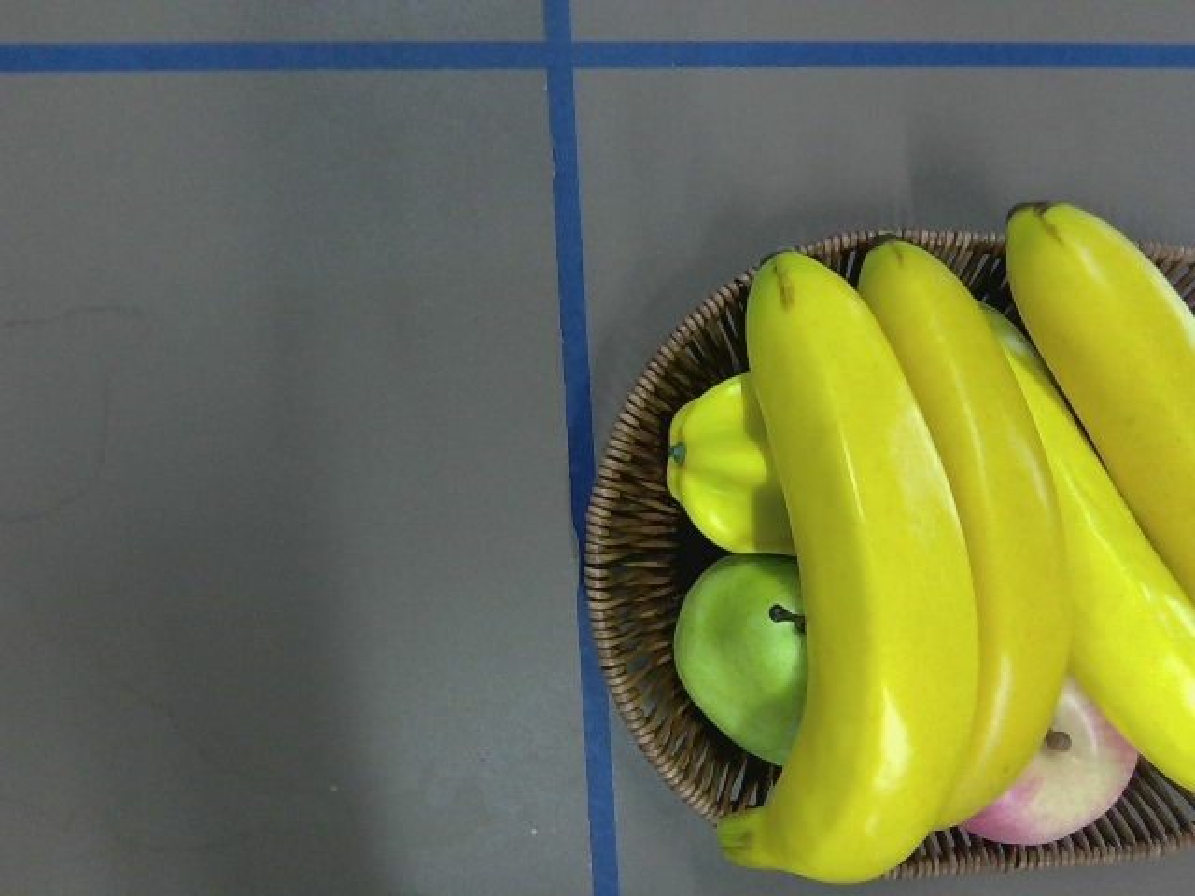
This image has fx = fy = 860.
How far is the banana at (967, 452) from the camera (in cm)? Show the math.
True size ≈ 15.4 cm
Edges: (938, 260), (1016, 777)
Apparent size = √((1016 - 938)² + (777 - 260)²) = 523 px
Distance from the camera = focal length · true size / apparent size = 860 · 15.4 / 523 = 25.3 cm
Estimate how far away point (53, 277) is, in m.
0.303
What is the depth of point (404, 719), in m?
0.325
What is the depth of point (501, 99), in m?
0.323
